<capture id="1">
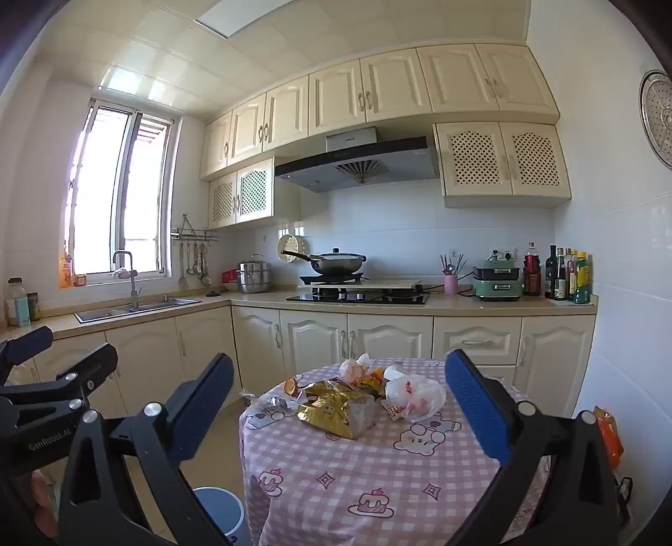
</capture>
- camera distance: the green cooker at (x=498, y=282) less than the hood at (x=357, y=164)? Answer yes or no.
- yes
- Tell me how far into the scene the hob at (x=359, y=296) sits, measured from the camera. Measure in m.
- ~1.31 meters
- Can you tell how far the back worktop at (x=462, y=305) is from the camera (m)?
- ~1.06 meters
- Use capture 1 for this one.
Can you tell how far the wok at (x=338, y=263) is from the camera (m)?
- ~1.49 meters
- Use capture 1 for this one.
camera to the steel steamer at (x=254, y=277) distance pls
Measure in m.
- ~1.88 meters
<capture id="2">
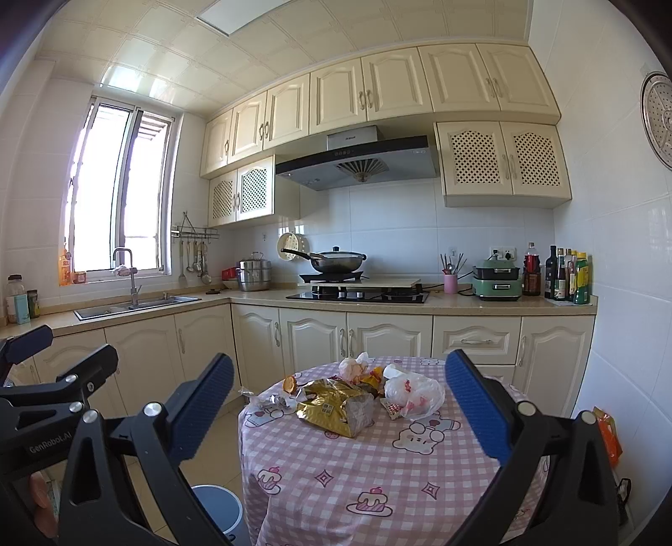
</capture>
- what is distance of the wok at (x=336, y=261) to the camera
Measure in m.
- ~1.49 meters
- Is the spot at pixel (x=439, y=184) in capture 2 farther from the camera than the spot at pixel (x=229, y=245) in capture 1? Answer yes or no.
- no
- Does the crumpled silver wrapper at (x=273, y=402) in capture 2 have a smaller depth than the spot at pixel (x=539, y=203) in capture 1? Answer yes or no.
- yes
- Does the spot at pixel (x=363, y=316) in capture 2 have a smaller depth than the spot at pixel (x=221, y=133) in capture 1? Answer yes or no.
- yes
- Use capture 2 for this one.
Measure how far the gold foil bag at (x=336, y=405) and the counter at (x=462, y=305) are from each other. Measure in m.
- ~0.84 meters
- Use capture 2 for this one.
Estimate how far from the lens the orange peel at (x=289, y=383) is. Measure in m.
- ~0.55 meters
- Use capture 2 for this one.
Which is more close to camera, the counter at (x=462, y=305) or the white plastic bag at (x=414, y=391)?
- the white plastic bag
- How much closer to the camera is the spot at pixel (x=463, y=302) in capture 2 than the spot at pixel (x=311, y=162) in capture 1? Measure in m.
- 0.20 meters
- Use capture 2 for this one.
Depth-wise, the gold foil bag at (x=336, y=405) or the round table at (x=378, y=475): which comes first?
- the round table
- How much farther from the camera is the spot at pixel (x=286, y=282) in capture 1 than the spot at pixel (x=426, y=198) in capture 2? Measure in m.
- 0.49 meters
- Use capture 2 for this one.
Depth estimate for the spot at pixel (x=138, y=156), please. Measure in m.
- ~1.42 meters
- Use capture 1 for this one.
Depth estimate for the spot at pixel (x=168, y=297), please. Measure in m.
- ~1.59 meters
